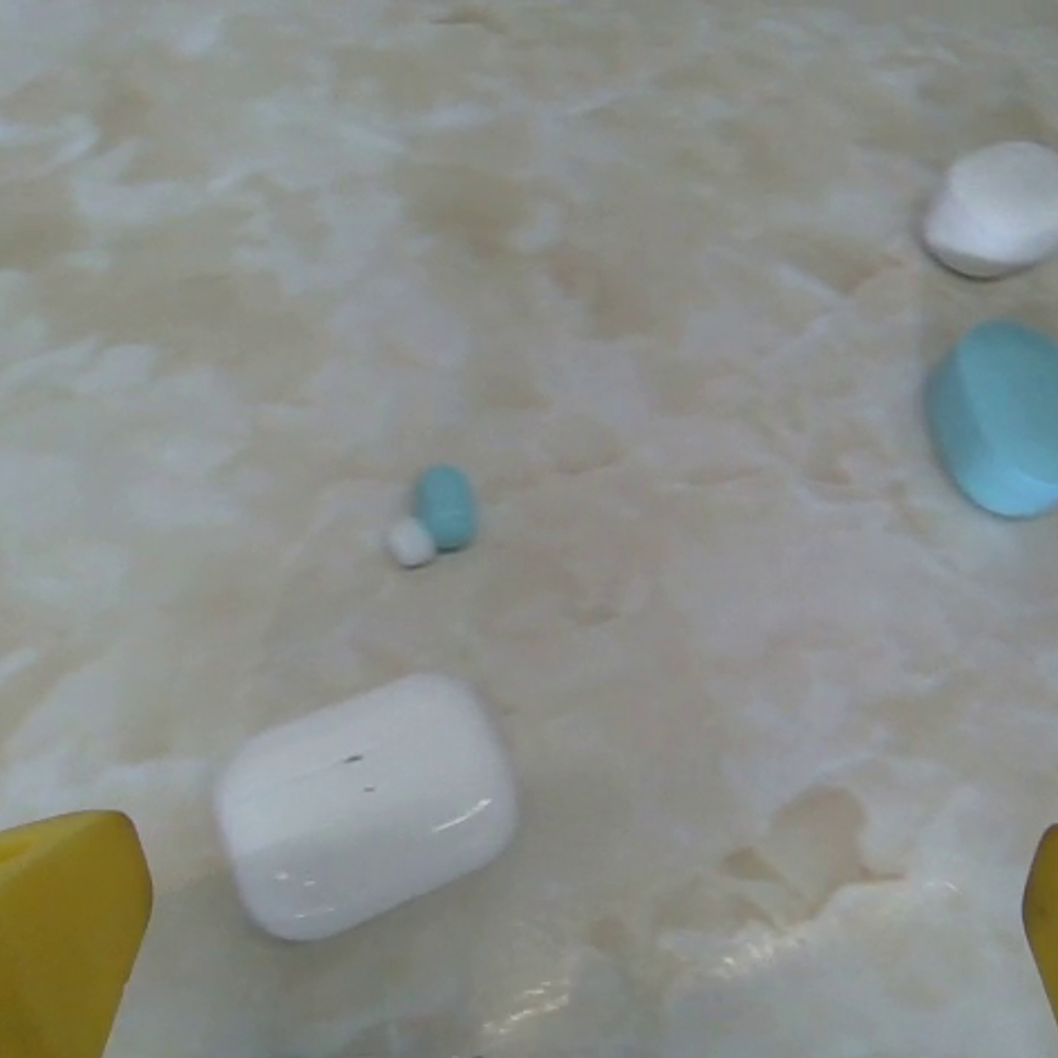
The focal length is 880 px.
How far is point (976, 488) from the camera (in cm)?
25.9
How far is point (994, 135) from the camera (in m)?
0.353
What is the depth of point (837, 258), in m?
0.304
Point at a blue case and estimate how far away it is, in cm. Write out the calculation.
Pixel: (1014, 423)
Endpoints: (965, 339), (1057, 505)
Apparent span = sqrt((1057 - 965)^2 + (505 - 339)^2) = 190 px
True span: about 5.6 cm
Distance from the camera = focal length * true span / apparent span = 880 * 5.6 / 190 = 25.9 cm
